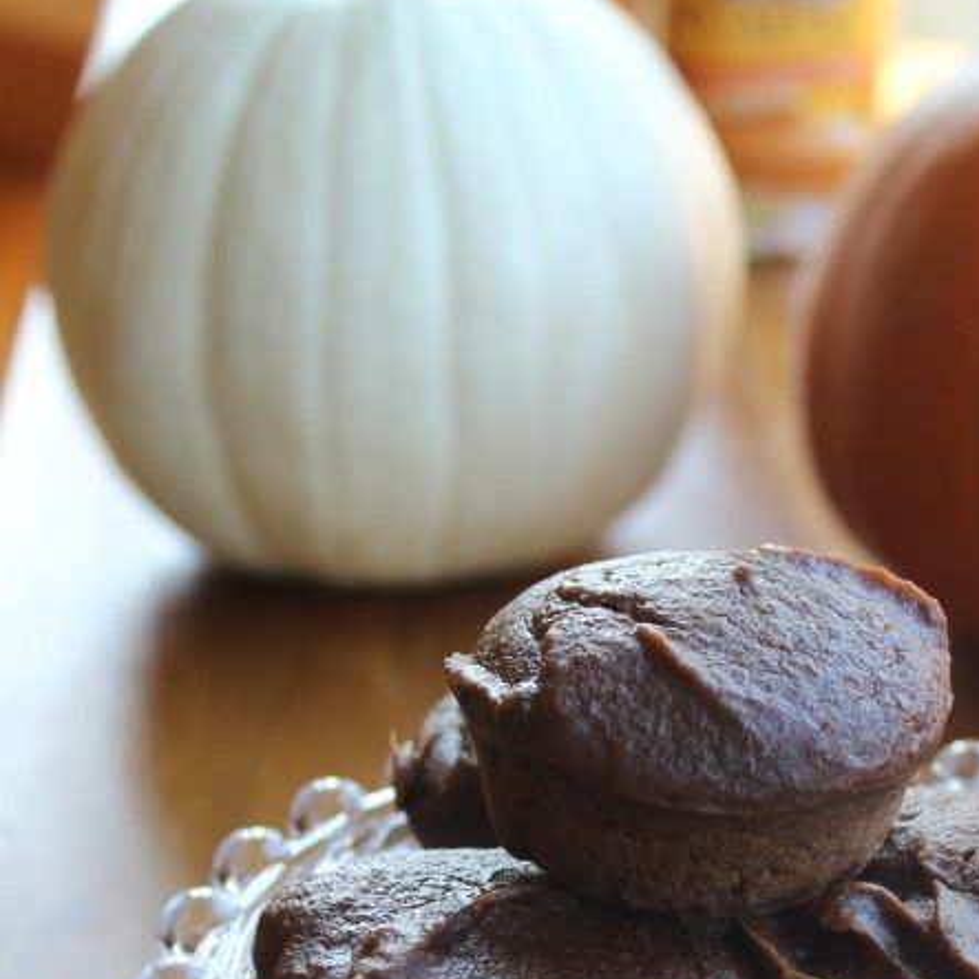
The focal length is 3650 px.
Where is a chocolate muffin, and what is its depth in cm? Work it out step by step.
Position in the image: (703, 723)
Endpoints: (478, 754), (946, 692)
Apparent size = √((946 - 478)² + (754 - 692)²) = 472 px
Real size ≈ 6.8 cm
Depth = focal length · real size / apparent size = 3650 · 6.8 / 472 = 52.6 cm
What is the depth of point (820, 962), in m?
0.530
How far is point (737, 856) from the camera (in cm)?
52.0
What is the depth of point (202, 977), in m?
0.564
